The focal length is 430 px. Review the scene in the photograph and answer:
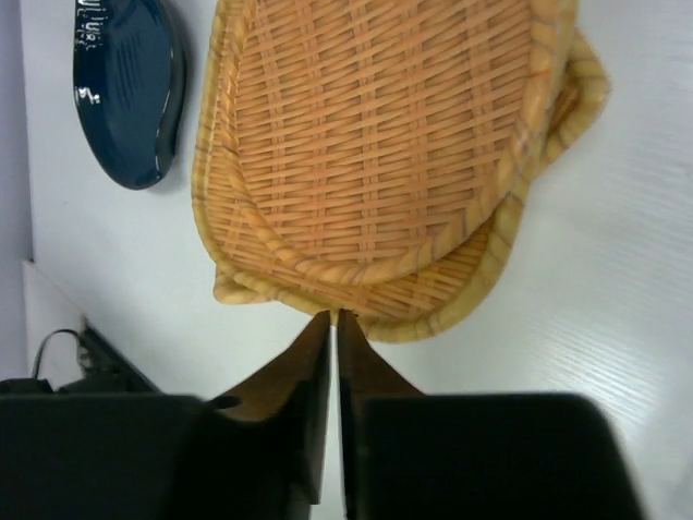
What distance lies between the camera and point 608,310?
0.658ft

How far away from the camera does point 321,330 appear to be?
123 mm

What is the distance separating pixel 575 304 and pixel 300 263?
5.51 inches

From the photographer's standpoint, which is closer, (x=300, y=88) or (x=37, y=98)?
(x=300, y=88)

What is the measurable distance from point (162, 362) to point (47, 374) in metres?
0.342

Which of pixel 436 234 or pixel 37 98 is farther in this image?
pixel 37 98

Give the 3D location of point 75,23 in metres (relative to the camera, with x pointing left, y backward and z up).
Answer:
(0.237, -0.375, 0.207)

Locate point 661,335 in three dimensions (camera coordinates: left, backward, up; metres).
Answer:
(-0.142, -0.190, -0.034)

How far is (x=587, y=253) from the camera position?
0.660 ft

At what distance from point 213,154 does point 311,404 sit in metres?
0.214

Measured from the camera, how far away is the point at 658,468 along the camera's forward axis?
200 mm

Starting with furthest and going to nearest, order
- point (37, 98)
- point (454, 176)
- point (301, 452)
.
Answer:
point (37, 98) → point (454, 176) → point (301, 452)

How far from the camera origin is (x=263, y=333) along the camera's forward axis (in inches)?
13.98

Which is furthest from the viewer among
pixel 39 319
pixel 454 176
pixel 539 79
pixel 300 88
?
pixel 39 319

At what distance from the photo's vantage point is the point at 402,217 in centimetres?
19.0

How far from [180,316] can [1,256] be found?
1.272ft

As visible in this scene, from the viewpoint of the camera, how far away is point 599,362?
0.207 meters

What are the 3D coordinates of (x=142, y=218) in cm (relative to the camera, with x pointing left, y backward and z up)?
(20.5, -43.1, 4.2)

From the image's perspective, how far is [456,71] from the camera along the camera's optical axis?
17.0cm

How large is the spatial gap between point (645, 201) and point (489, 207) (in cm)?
7.9

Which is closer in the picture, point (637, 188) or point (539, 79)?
point (539, 79)

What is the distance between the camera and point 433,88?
17.7cm

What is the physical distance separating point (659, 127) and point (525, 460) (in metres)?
0.200
